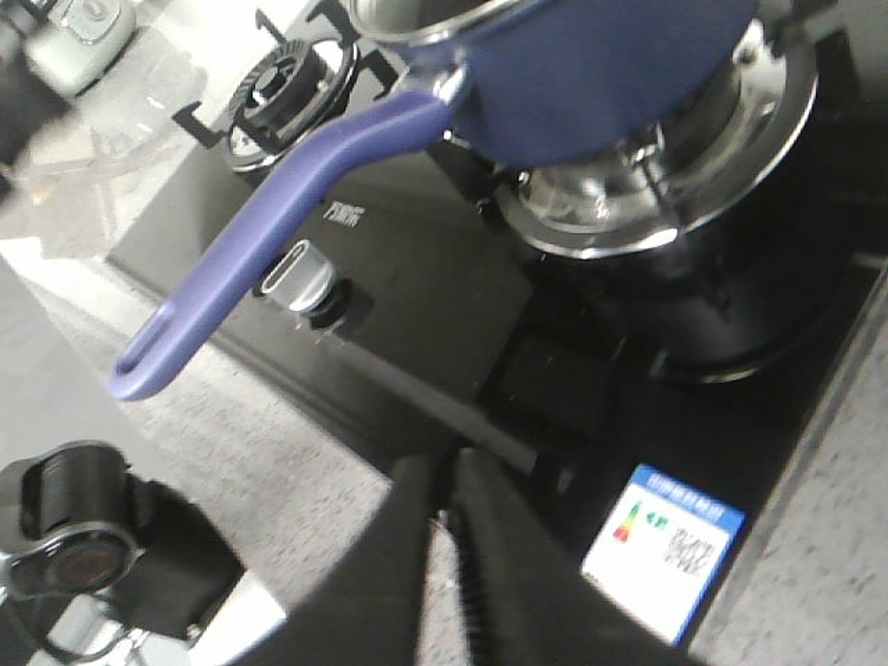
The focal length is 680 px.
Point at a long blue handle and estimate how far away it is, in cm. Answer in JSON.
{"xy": [279, 224], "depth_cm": 26.1}
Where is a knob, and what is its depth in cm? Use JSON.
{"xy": [299, 278], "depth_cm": 45.3}
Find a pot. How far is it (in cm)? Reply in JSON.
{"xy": [597, 71], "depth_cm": 26.7}
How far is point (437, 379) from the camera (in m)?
0.38
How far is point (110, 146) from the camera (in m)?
1.01
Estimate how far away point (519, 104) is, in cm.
28.8
